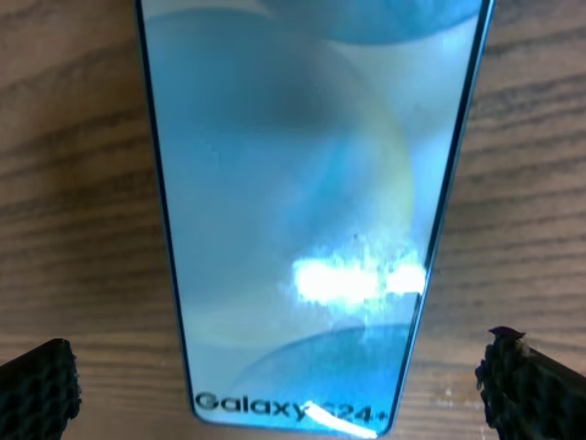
[request] What lateral offset do the fingertips have to make up to be aligned with the phone, in cm?
[reply] right: 1.0 cm
[request] What is the up/down distance the TCP must travel in the tool frame to align with the phone?
(a) up: 5.8 cm
(b) down: 5.8 cm
[reply] (a)
[request] What's the depth to the phone?
(a) 9.1 cm
(b) 15.5 cm
(c) 5.4 cm
[reply] (a)
